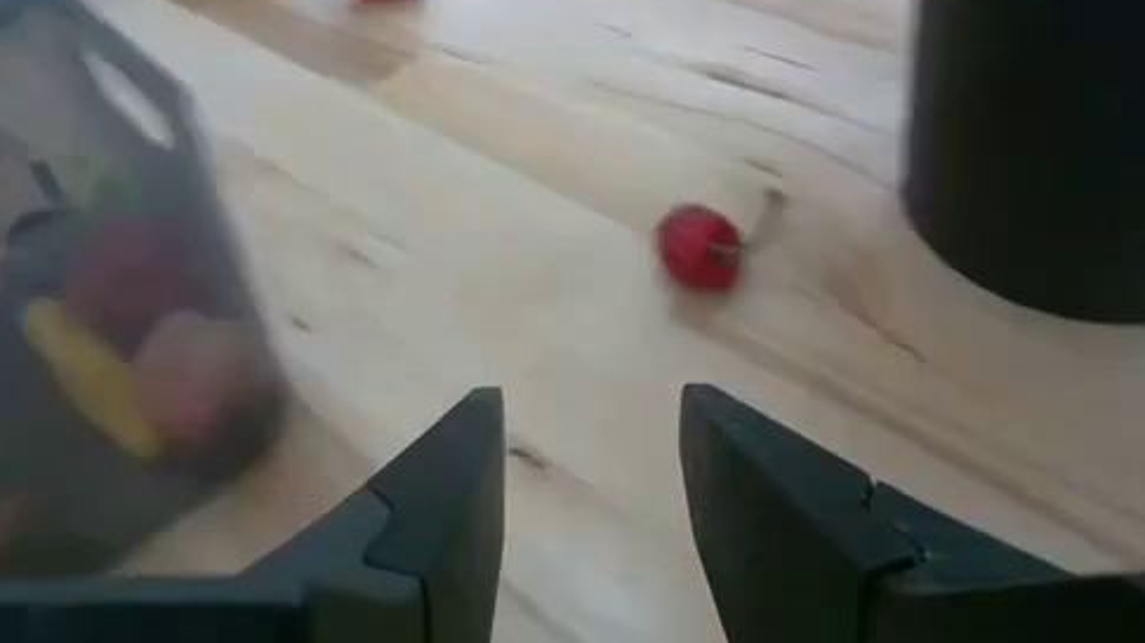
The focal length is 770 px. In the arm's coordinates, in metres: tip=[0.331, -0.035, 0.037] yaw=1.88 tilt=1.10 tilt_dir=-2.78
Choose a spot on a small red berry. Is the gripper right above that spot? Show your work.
Small red berry: pixel (700, 246)
Spot straight below the gripper: (600, 571)
Error right in the image ≈ 0.030 m
Error up in the image ≈ 0.078 m
Image right, in the arm's axes = (cos(yaw), sin(yaw)) = (cos(1.88), sin(1.88)) = (-0.304, 0.953)
Image up, in the arm's axes = (-sin(yaw), cos(yaw)) = (-0.953, -0.304)
Move = error right × image right + error up × image up = 0.030 × (-0.304, 0.953) + 0.078 × (-0.953, -0.304) = (-0.083, 0.005) m
Target = tip + move = (0.331, -0.035) + (-0.083, 0.005) = (0.248, -0.030) m
Length of the move = √((-0.083)² + 0.005²) = 0.083 m
Lined up (within 0.02 m)? 0.083 ≥ 0.02, so no
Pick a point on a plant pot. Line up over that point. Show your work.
Plant pot: pixel (1096, 78)
Spot straight below the gripper: (600, 571)
Error right in the image ≈ 0.095 m
Error up in the image ≈ 0.061 m
Image right, in the arm's axes = (cos(yaw), sin(yaw)) = (cos(1.88), sin(1.88)) = (-0.304, 0.953)
Image up, in the arm's axes = (-sin(yaw), cos(yaw)) = (-0.953, -0.304)
Move = error right × image right + error up × image up = 0.095 × (-0.304, 0.953) + 0.061 × (-0.953, -0.304) = (-0.087, 0.072) m
Target = tip + move = (0.331, -0.035) + (-0.087, 0.072) = (0.244, 0.037) m
Length of the move = √((-0.087)² + 0.072²) = 0.113 m
Lined up already (within 0.02 m)? 0.113 ≥ 0.02, so no
